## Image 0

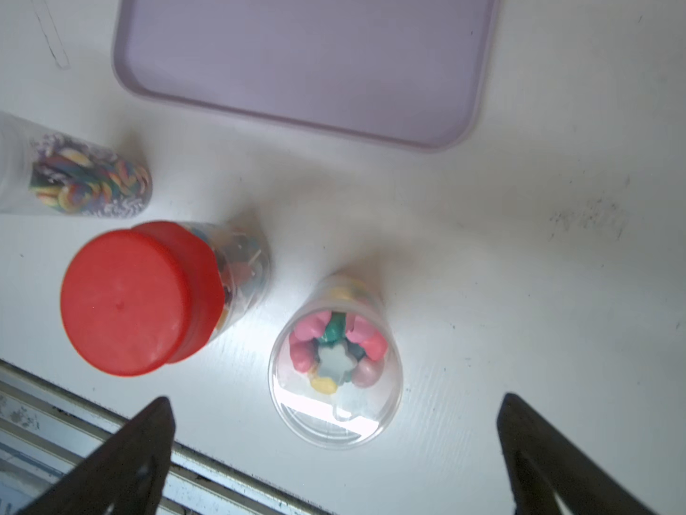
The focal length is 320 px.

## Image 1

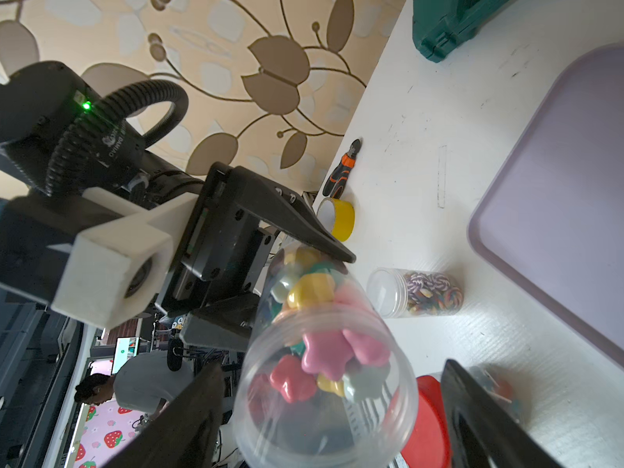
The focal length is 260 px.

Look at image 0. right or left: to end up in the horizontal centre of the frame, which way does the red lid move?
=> right
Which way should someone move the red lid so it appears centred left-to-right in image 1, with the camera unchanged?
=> left
